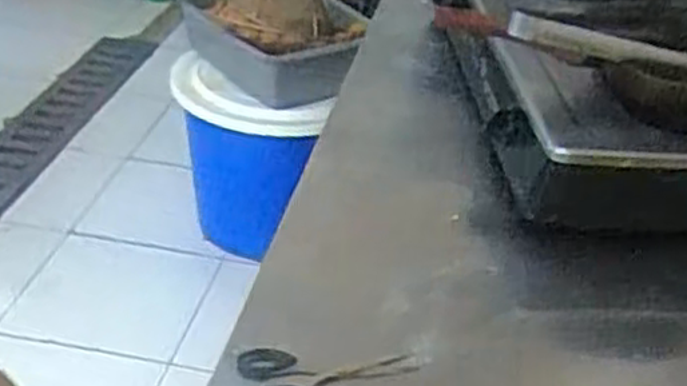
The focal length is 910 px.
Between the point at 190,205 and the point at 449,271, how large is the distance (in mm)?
1338

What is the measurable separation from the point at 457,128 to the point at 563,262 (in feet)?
0.811

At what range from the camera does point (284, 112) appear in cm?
197.0

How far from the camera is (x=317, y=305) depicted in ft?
3.580

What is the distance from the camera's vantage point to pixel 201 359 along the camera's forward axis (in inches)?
77.40

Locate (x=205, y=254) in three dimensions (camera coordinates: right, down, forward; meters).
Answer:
(-0.320, 0.145, 2.157)

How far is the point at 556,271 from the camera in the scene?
1.026 meters

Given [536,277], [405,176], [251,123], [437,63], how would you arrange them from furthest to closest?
[251,123] > [437,63] > [405,176] > [536,277]

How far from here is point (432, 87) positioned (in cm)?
130.2

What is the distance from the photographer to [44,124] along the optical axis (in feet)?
8.670

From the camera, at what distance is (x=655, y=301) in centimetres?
101.6

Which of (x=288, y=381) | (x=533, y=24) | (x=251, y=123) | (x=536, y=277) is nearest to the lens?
(x=288, y=381)

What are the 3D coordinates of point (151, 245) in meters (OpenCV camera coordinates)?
(-0.449, 0.124, 2.187)

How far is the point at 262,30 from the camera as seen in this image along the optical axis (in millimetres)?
1877

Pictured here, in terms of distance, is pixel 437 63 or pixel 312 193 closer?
pixel 312 193

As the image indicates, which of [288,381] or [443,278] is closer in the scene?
[288,381]

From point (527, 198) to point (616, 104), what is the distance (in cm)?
14.8

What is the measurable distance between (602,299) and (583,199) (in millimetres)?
134

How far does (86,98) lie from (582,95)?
201.7cm

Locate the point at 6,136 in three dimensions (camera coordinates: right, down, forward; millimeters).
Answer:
(-918, -151, 2582)

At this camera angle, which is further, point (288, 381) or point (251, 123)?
point (251, 123)

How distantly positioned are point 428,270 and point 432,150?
18.6cm

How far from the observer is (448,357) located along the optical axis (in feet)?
3.652
